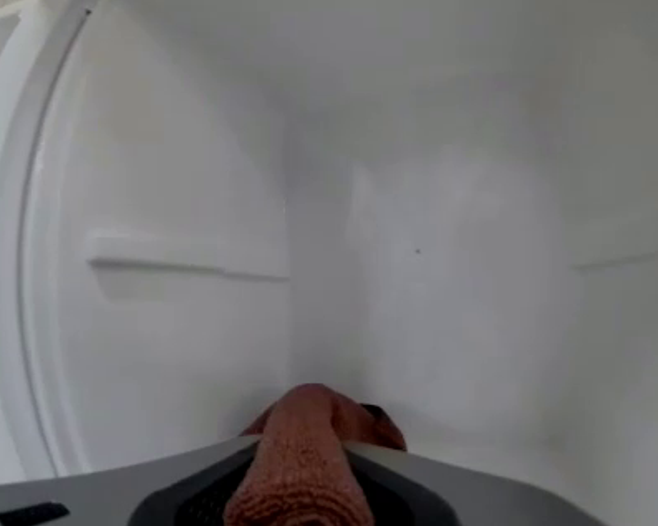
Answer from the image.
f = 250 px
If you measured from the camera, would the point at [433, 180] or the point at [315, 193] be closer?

The point at [433, 180].

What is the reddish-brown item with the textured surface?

A bunched-up cloth

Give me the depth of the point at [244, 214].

Roughly 0.167 meters.

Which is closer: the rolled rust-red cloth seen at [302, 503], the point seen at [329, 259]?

The rolled rust-red cloth.

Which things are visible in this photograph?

A reddish cloth held by a dark gripper is visible, along with white walls that have molded ledges.

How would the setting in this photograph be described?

A smooth, white-walled enclosure

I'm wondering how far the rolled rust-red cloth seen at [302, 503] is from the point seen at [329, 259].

Roughly 0.150 meters.

